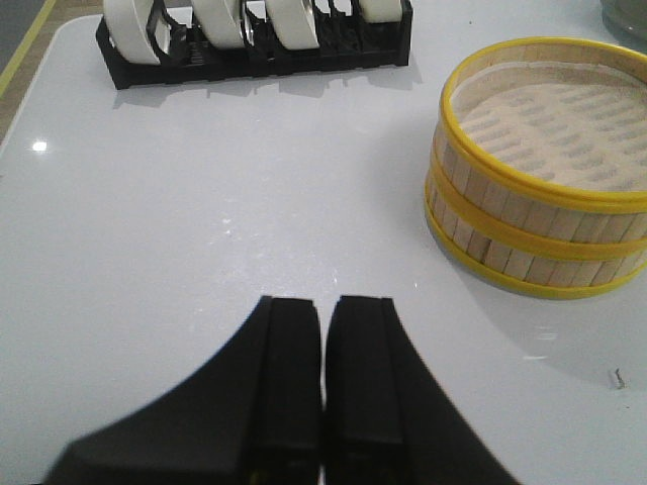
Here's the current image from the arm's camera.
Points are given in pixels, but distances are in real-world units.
Measured point to point, the point at (x=68, y=122) and the point at (x=86, y=233) are 204 millimetres apart.
The point at (x=534, y=116) sits 460 millimetres from the camera.
Looking through the camera, the point at (x=86, y=233) is about 509 millimetres away.
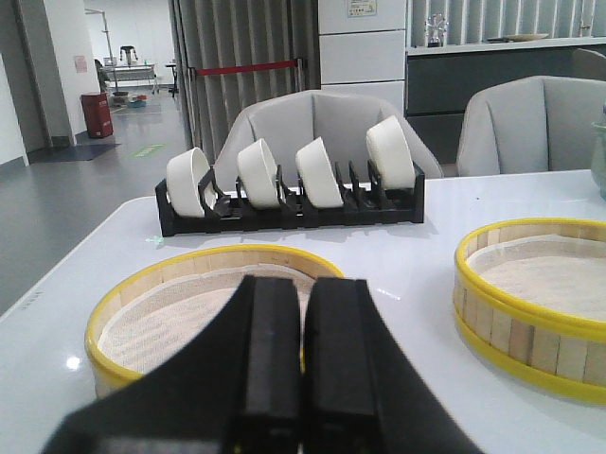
Measured point to point, the point at (x=429, y=163) and the point at (x=210, y=280) are 595 millimetres apart.
The point at (x=386, y=48) sits 3118 millimetres from the camera.
Looking through the camera, the point at (x=327, y=41) is about 3142 millimetres away.
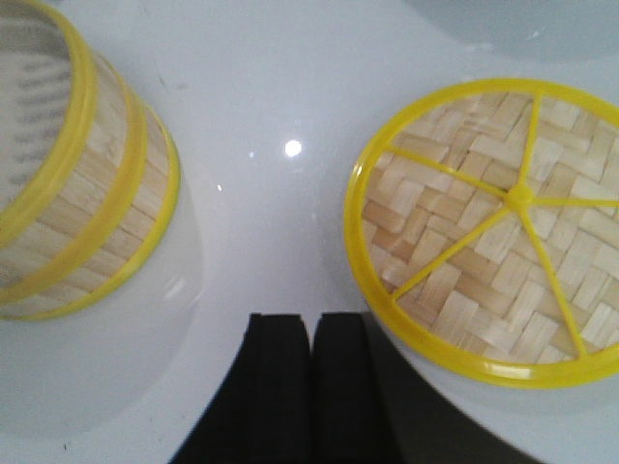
Measured point to point, the point at (x=557, y=182) and the point at (x=60, y=14) are 333 millimetres apart.
The point at (x=105, y=73) sits 317 millimetres from the camera.
Looking through the camera, the point at (x=399, y=380) is about 87 millimetres away.
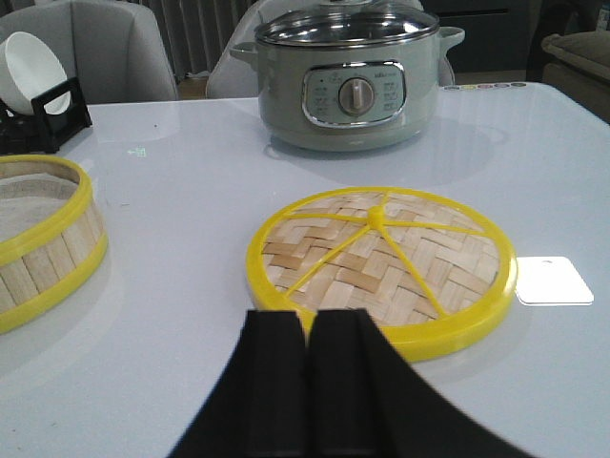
Measured point to point, the point at (x=241, y=143) and the point at (x=71, y=274) are 331 millimetres apart.
The point at (x=156, y=201) sits 530 millimetres from the camera.
Looking through the camera, the point at (x=501, y=279) is about 341 millimetres away.
